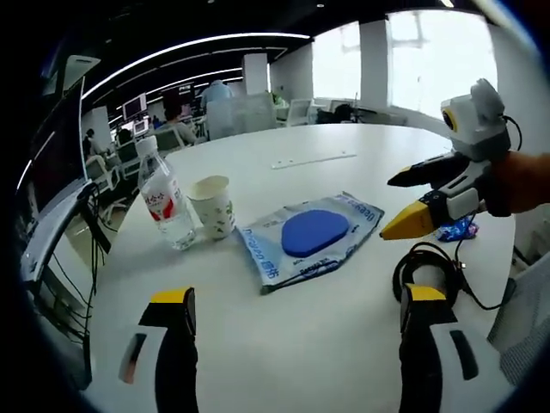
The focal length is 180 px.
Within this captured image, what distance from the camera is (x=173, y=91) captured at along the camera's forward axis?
6.717ft

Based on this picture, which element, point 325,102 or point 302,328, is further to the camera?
point 325,102

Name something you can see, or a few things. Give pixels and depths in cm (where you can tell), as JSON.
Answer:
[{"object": "coiled black cable", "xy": [430, 266]}, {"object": "paper cup", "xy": [213, 206], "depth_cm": 23.1}, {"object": "white table", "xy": [284, 353], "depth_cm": 13.8}, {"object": "small blue wrapper", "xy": [455, 230]}, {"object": "water bottle", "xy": [162, 198]}]

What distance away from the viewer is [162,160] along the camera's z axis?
19.4 cm

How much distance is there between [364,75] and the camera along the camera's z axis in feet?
7.65

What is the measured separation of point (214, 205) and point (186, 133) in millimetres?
2193

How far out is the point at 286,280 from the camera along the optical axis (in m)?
0.20

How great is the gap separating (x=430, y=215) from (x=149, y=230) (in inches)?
17.74

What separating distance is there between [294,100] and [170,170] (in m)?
2.44

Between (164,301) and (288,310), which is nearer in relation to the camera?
(164,301)

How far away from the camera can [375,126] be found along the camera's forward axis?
1.12 meters

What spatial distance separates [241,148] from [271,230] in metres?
0.53

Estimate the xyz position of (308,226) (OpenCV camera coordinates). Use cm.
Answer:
(2.3, 2.1, 26.9)

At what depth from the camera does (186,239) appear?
0.25 m

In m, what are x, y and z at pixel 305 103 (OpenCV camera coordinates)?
(0.189, -1.581, 2.313)

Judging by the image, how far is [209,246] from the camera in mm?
259

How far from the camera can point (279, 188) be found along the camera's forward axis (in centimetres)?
39.1

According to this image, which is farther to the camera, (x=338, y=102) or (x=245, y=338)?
(x=338, y=102)
